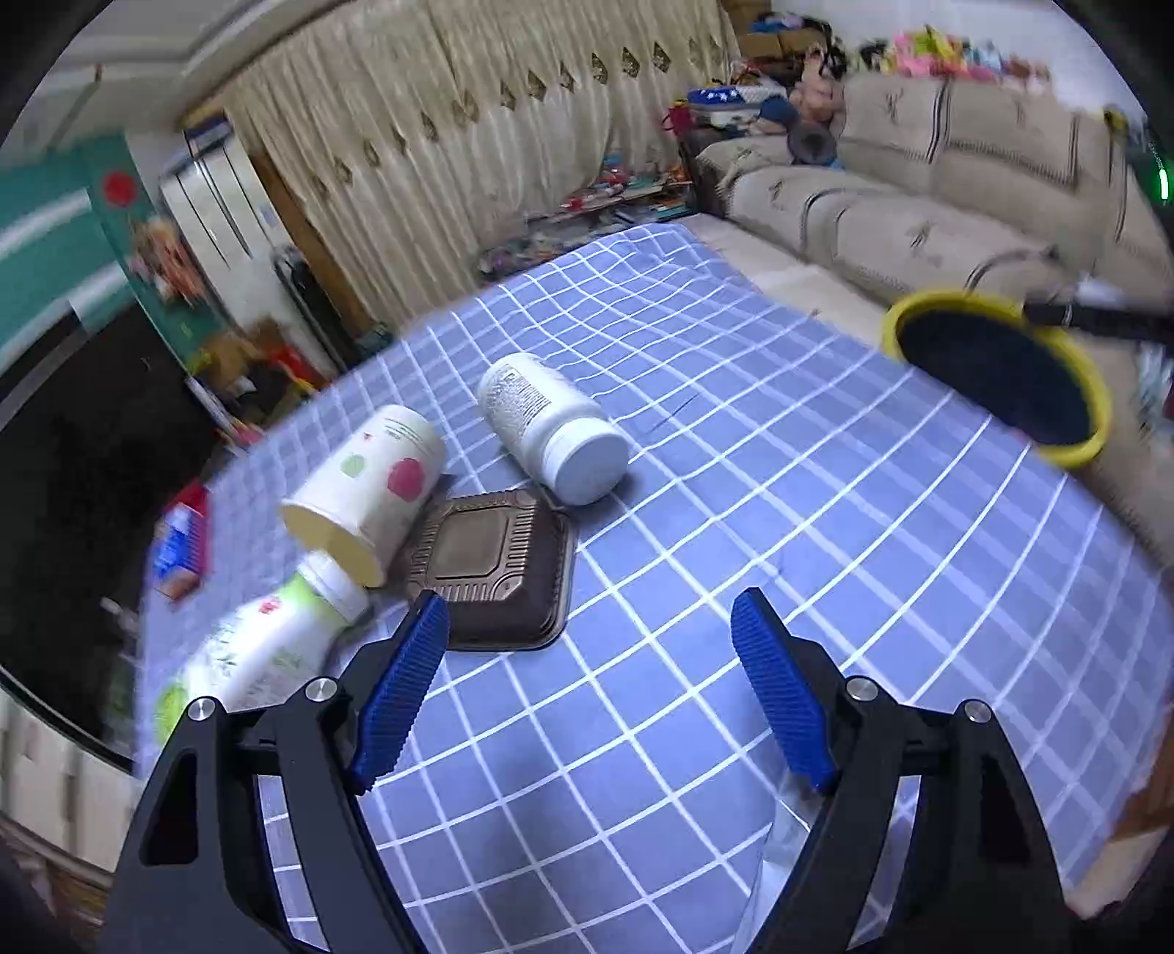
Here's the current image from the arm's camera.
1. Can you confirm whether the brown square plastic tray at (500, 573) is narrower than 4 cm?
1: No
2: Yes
1
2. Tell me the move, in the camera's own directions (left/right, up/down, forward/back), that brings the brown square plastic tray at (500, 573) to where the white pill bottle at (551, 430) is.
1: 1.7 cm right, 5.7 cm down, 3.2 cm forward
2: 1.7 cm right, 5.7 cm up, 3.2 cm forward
2
